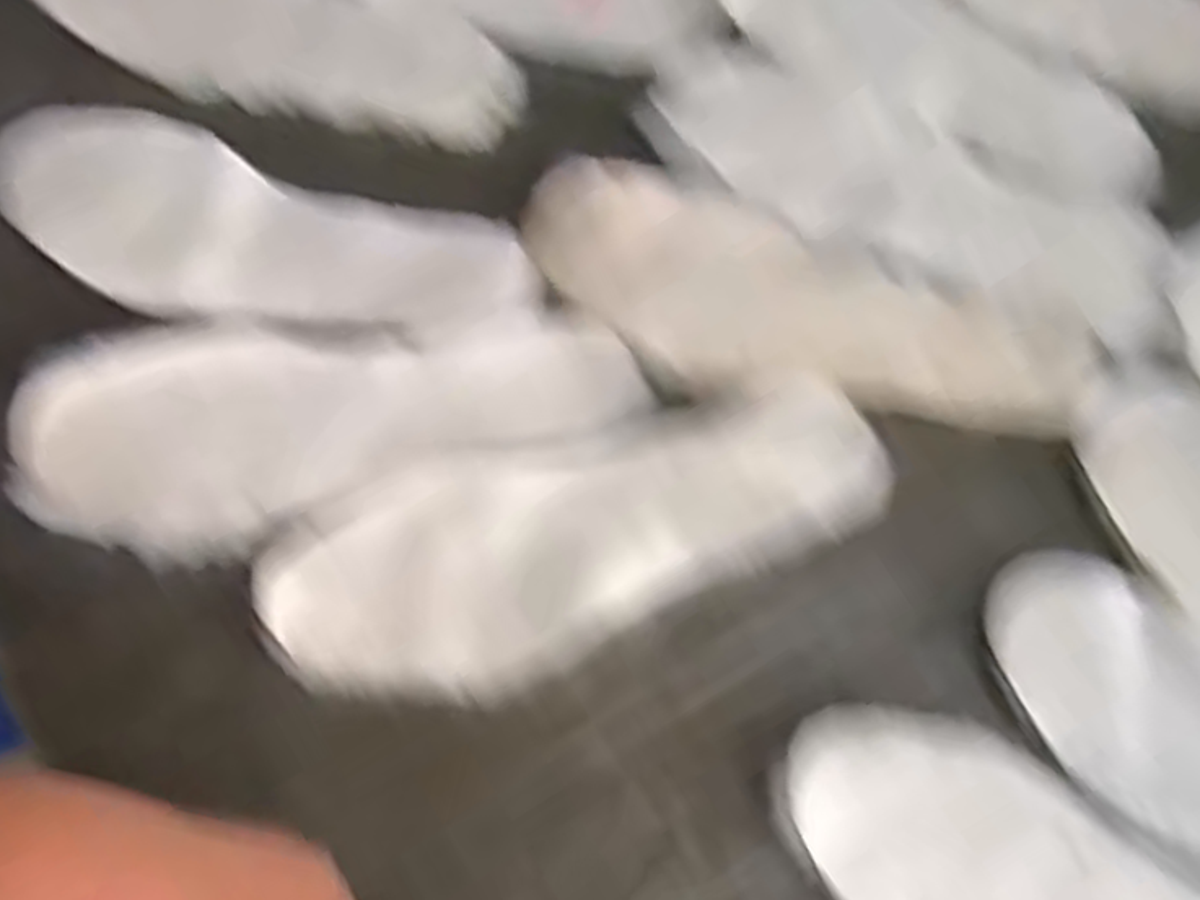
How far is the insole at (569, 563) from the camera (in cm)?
47.4
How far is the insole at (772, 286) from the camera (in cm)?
50.3
